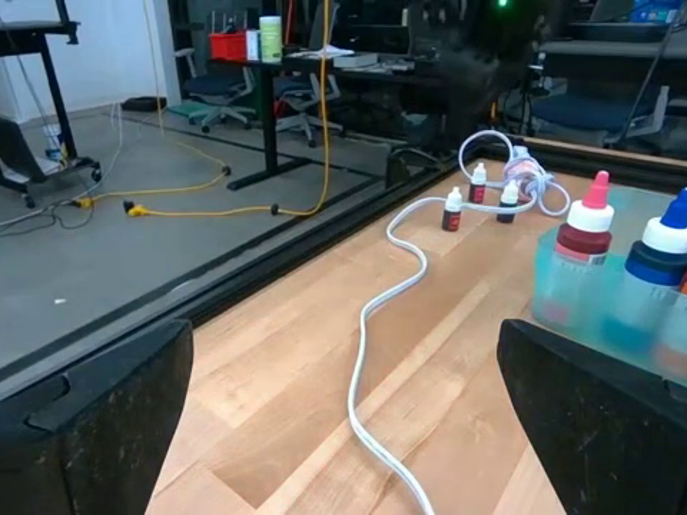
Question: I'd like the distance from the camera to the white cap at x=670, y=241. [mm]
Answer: 299 millimetres

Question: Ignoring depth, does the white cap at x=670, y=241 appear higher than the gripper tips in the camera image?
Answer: yes

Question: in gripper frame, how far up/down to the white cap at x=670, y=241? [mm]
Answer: down 33 millimetres

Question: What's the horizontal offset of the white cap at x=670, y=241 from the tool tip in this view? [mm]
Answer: right 226 millimetres

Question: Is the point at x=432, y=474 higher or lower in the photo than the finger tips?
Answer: lower

